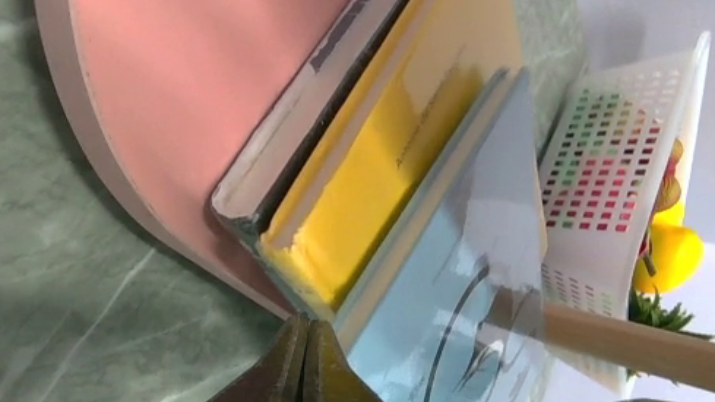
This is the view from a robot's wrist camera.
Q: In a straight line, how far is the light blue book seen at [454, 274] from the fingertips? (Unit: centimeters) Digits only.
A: 7.9
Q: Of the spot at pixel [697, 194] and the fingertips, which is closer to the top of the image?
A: the spot at pixel [697, 194]
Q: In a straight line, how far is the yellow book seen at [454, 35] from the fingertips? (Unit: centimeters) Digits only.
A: 11.4
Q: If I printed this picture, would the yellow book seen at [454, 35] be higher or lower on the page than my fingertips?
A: higher
